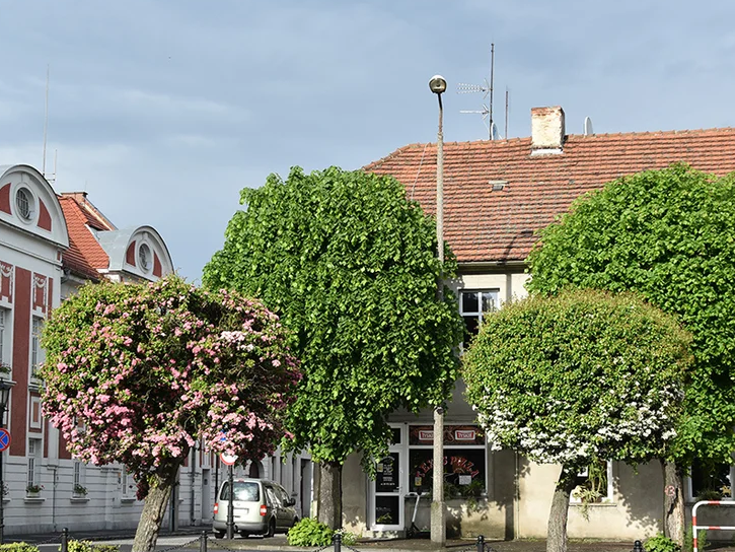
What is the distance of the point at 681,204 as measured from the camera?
26.1 metres

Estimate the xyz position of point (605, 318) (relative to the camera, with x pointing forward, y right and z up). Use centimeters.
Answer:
(1723, 343, -61)

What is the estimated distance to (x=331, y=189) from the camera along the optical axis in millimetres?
28101

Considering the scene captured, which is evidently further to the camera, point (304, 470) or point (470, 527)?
point (304, 470)

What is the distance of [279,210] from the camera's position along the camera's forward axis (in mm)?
28011

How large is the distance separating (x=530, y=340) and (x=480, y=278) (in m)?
13.6

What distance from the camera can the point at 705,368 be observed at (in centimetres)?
2520

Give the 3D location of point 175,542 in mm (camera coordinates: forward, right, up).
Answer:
(31974, -5164, -7173)

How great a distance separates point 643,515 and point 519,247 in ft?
24.1

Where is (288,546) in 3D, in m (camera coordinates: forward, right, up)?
(26.84, -1.79, -6.10)

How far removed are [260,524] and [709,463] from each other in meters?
13.3

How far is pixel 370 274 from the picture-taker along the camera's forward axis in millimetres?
27164

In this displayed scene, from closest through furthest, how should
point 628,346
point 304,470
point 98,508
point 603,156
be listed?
point 628,346 → point 603,156 → point 98,508 → point 304,470

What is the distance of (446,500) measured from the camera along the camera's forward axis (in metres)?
30.1

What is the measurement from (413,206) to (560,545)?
12.4 meters

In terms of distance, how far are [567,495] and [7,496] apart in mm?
24027

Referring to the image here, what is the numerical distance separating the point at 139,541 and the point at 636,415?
25.4 feet

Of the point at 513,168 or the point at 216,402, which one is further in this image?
the point at 513,168

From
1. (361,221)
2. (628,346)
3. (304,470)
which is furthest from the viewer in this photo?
(304,470)

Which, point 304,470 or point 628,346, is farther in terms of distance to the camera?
point 304,470

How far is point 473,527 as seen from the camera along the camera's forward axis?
98.0ft

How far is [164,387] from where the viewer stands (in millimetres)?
18010

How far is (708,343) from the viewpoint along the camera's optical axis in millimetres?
25033
